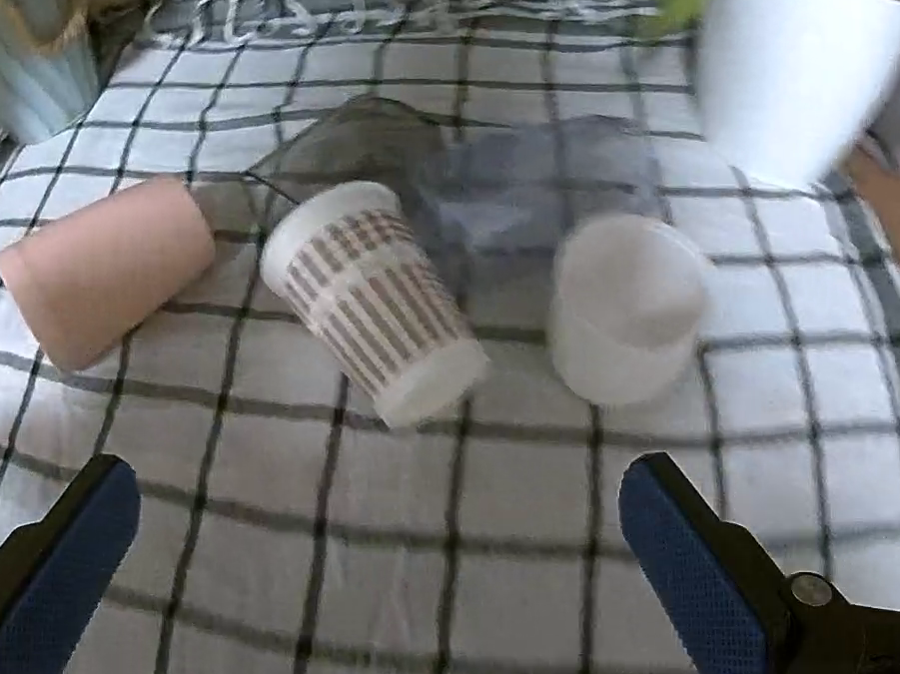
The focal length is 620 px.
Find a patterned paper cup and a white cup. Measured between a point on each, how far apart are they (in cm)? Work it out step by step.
Patterned paper cup: pixel (343, 260), depth ≈ 25.0 cm
White cup: pixel (630, 296), depth ≈ 22.5 cm
Difference in the image plane ≈ 11.3 cm
Depth difference = 25.0 − 22.5 = 2.5 cm
Total distance = √(difference in the image plane² + depth difference²) = √(11.3² + 2.5²) = 11.6 cm
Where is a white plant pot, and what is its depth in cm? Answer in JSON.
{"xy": [797, 57], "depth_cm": 24.7}
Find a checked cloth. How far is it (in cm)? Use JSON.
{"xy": [370, 661], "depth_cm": 20.7}
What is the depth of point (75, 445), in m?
0.28
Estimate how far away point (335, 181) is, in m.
0.29
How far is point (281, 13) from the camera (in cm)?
47.3
